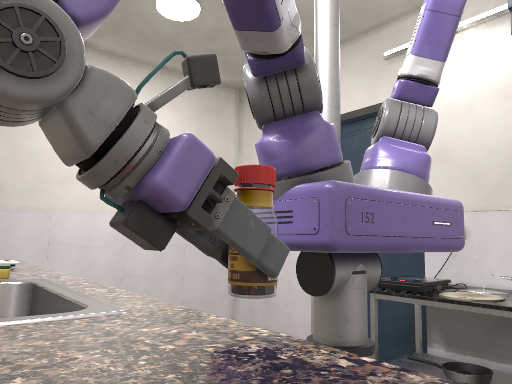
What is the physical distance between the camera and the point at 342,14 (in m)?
2.989

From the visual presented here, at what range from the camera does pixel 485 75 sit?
2.499 metres

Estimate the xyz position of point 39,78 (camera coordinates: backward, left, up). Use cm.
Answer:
(-23.0, 12.1, 6.3)

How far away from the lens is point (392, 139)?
83.5 cm

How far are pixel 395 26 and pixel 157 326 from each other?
3.103 meters

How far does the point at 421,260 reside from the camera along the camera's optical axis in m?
2.888

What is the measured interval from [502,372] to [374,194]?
87.67 inches

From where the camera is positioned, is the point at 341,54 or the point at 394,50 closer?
the point at 394,50

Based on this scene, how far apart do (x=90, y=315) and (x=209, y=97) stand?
3.928 m

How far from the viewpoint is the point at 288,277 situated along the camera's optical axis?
12.057 ft

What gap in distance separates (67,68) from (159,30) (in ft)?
10.902

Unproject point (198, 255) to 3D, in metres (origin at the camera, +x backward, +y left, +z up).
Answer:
(-4.059, 0.565, -0.624)

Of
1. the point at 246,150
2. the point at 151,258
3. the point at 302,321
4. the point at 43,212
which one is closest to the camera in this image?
the point at 43,212

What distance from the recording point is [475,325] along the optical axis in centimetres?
241.2

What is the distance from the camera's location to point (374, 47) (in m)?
3.165

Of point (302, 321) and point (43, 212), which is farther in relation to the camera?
point (302, 321)

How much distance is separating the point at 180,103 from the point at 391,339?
2818mm

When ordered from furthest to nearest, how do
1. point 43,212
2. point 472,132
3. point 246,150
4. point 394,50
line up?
point 246,150 > point 43,212 > point 394,50 > point 472,132

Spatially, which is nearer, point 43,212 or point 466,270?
point 466,270

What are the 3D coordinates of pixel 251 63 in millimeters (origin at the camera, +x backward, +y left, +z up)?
(-583, 6, 181)

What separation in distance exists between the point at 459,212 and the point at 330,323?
1.025 feet

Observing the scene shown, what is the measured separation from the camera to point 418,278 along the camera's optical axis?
241.1 centimetres

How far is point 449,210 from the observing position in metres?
0.735
